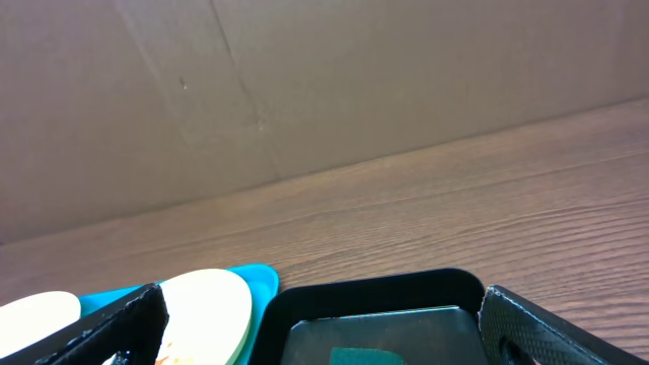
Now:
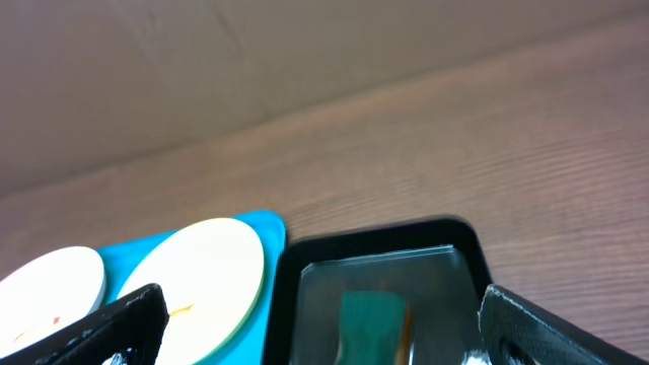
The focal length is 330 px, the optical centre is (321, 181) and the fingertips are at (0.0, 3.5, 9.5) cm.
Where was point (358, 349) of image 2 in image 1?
out of view
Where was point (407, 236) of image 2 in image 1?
[408, 292]
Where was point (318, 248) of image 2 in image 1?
[311, 300]
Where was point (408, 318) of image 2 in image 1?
out of view
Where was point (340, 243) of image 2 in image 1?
[335, 295]
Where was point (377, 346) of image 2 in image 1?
out of view
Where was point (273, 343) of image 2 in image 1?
out of view
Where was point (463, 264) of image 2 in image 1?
[471, 325]
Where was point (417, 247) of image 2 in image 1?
[419, 307]
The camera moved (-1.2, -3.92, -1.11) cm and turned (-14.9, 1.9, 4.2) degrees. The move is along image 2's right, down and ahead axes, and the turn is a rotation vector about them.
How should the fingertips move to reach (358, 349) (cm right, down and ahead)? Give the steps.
Match in image 1: out of view, so can't triangulate
Estimated depth: about 25.4 cm
Right of the camera: about 2.8 cm
Down from the camera: about 13.1 cm
From the fingertips = (right, down, depth) - fingertips = (2.8, 13.1, 25.4) - (0.0, 3.5, 9.5) = (2.8, 9.6, 15.9) cm
Between the fingers? no
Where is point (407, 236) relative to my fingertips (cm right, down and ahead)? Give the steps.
Match in image 1: (408, 292)
Lens distortion: small
Without the rotation = (408, 292) rotated by (14.9, -1.9, -4.2) degrees = (397, 196)
Disparity in y = 196 - 236 = -40 px
Pixels from centre = 196 - 181 = 15 px
Depth = (focal length * move down - pixels from centre * move ahead) / disparity = (330 * (-3.92) - 15 * (-1.11)) / (-40) = (-1293.6 - (-16.65)) / (-40) = -1276.95 / (-40) = 31.9 cm
Right of the camera = (x - centre x) * depth / focal length = (407 - 321) * 31.9 / 330 = 8.3 cm
Down from the camera = (y - centre y) * depth / focal length = (236 - 181) * 31.9 / 330 = 5.3 cm
From the fingertips = (right, down, depth) - fingertips = (8.3, 5.3, 31.9) - (0.0, 3.5, 9.5) = (8.3, 1.8, 22.4) cm
Between the fingers? no
